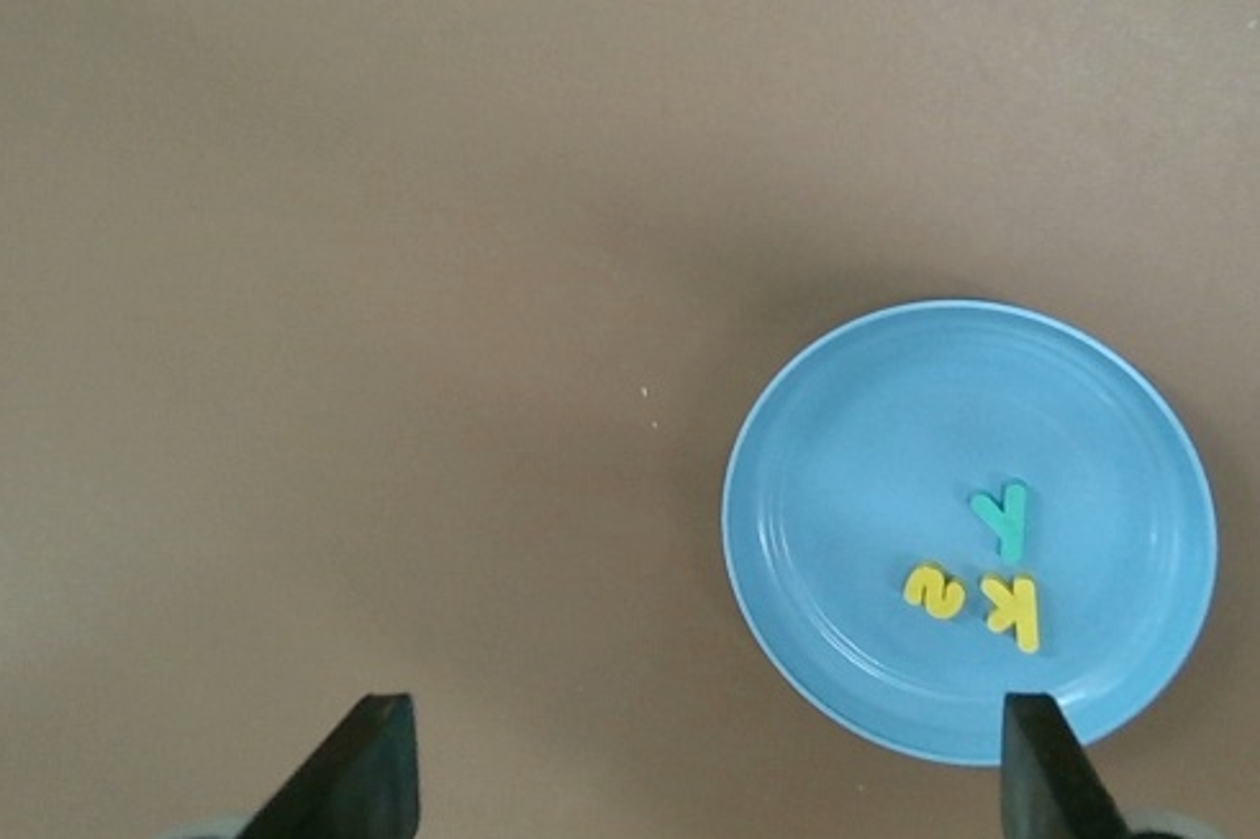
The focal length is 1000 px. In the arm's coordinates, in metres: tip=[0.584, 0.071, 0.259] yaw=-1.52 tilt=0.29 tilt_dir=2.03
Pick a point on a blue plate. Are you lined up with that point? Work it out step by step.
Blue plate: at (930, 406)
Where the gripper would land: (915, 367)
Error right in the picture ≈ 0.006 m
Error up in the picture ≈ -0.017 m
Picture right, in the arm's axes = (cos(yaw), sin(yaw)) = (cos(-1.52), sin(-1.52)) = (0.051, -0.999)
Picture up, in the arm's axes = (-sin(yaw), cos(yaw)) = (0.999, 0.051)
Move = error right · picture right + error up · picture up = 0.006 · (0.051, -0.999) + (-0.017) · (0.999, 0.051) = (-0.017, -0.007) m
Goal = tip + move = (0.584, 0.071) + (-0.017, -0.007) = (0.567, 0.064) m
Distance to move = √((-0.017)² + (-0.007)²) = 0.018 m
Lined up (within 0.02 m)? 0.018 < 0.02, so yes
